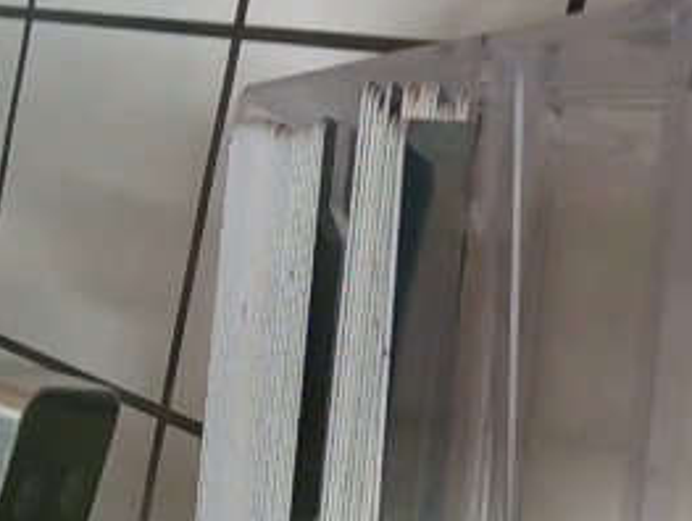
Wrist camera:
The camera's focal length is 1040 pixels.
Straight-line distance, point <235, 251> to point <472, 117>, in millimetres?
53 millimetres
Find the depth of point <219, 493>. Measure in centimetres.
18 centimetres
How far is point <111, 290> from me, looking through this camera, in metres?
0.30 metres
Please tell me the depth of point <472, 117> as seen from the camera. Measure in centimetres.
15 centimetres
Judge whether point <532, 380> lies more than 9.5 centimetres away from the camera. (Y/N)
Y
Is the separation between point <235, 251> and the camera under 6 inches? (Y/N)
N
